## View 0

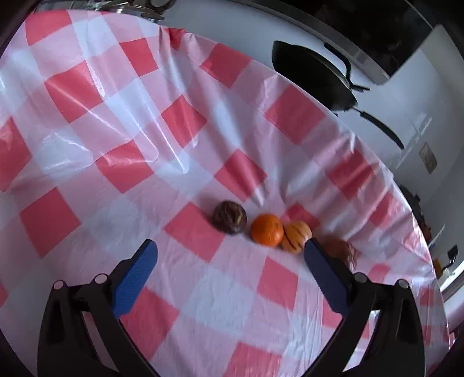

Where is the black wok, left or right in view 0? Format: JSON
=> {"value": "right"}
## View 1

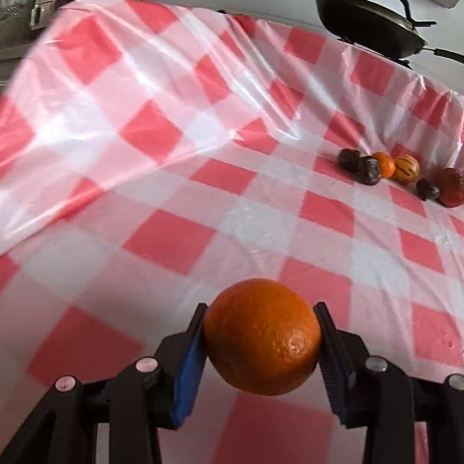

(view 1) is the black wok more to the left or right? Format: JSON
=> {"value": "right"}
